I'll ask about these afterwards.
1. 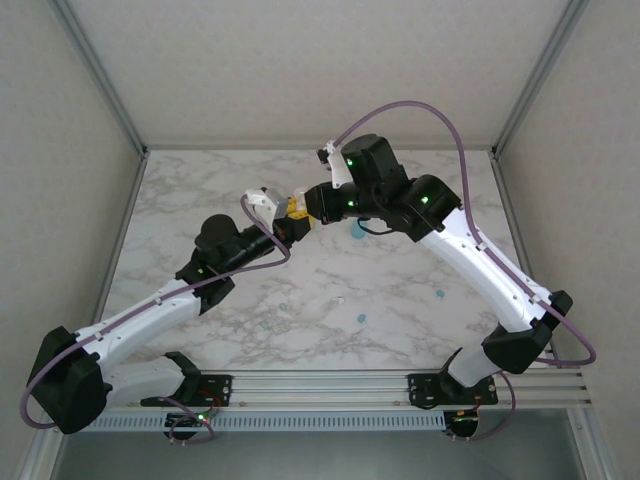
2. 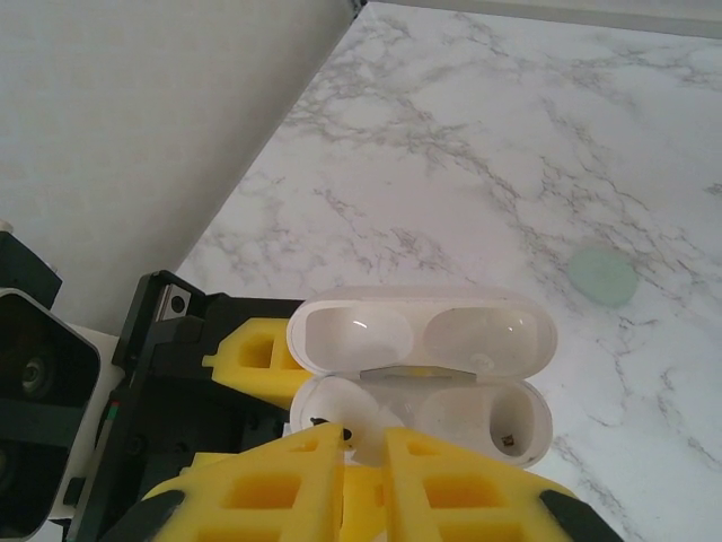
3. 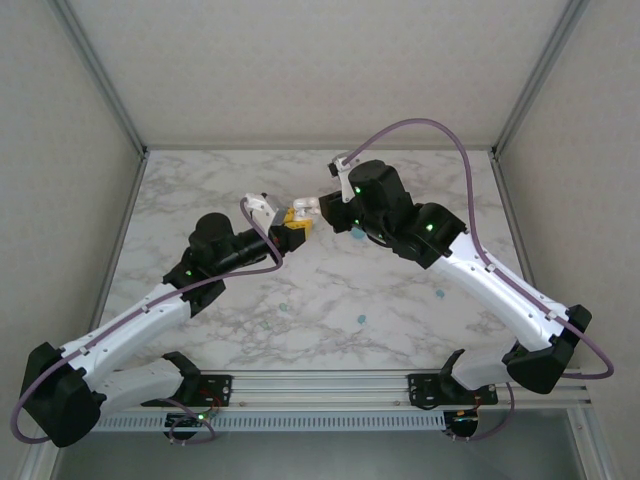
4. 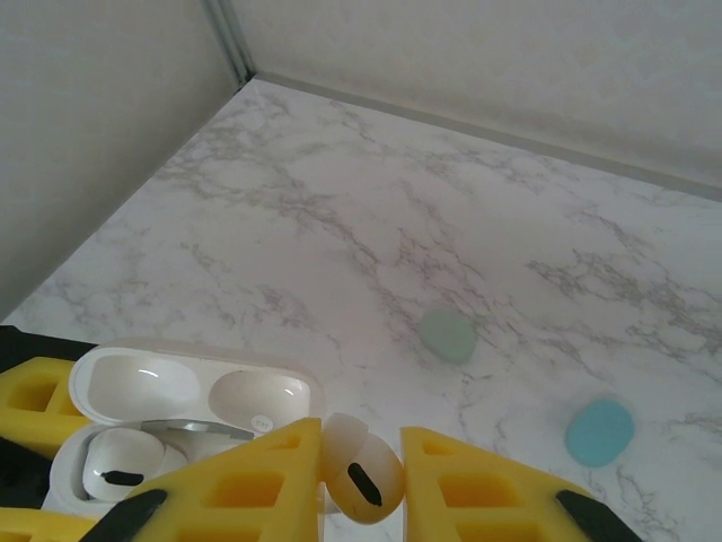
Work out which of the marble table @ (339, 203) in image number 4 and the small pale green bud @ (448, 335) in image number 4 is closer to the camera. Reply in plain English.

That would be the small pale green bud.

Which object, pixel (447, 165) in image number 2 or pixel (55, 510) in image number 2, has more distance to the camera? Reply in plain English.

The more distant is pixel (447, 165) in image number 2.

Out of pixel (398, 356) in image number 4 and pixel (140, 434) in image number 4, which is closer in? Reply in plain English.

Pretty sure it's pixel (140, 434) in image number 4.

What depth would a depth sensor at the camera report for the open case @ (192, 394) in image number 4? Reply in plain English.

Around 10.7cm.

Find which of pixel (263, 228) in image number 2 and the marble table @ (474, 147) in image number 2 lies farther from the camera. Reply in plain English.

Pixel (263, 228) in image number 2 sits farther back.

